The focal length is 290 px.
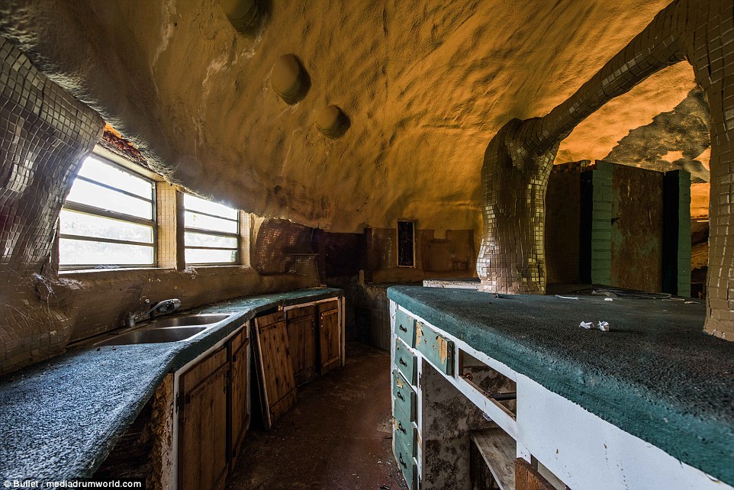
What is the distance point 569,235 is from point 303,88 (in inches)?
109

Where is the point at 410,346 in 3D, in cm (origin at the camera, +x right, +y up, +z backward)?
(26, -62, -178)

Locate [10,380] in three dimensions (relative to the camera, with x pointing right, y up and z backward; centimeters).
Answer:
(-136, -52, -112)

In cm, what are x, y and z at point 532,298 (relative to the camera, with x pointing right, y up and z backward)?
(91, -29, -161)

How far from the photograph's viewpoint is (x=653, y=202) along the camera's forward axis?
2486mm

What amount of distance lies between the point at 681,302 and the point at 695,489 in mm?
1487

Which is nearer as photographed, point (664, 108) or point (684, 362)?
point (684, 362)

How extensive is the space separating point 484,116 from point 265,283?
3.66 metres

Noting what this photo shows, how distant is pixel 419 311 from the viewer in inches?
59.6

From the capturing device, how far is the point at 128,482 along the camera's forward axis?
105 cm

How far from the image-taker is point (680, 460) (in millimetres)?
435

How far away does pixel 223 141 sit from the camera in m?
2.52

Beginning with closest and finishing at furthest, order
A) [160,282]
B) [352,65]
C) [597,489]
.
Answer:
[597,489], [160,282], [352,65]

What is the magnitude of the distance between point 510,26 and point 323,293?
3559mm

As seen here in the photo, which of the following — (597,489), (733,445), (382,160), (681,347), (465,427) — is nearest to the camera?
(733,445)

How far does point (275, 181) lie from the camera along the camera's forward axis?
3.32 meters

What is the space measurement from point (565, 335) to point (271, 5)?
2914 mm

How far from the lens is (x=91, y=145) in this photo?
4.72ft

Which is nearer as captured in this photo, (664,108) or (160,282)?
(160,282)

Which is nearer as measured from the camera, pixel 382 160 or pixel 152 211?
pixel 152 211

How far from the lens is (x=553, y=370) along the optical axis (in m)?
0.66

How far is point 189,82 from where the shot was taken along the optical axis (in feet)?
6.64

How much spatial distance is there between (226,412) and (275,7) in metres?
3.04
